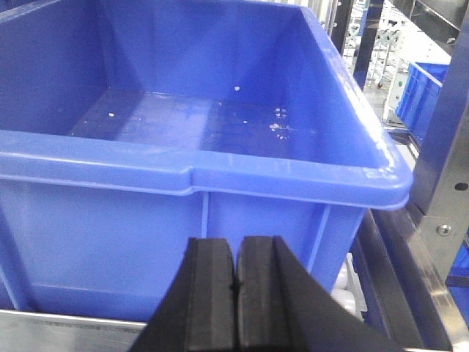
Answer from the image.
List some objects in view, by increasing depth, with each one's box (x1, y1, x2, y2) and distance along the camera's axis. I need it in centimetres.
- blue plastic bin: [0, 0, 412, 320]; 52.2 cm
- blue plastic bin: [395, 62, 448, 144]; 95.4 cm

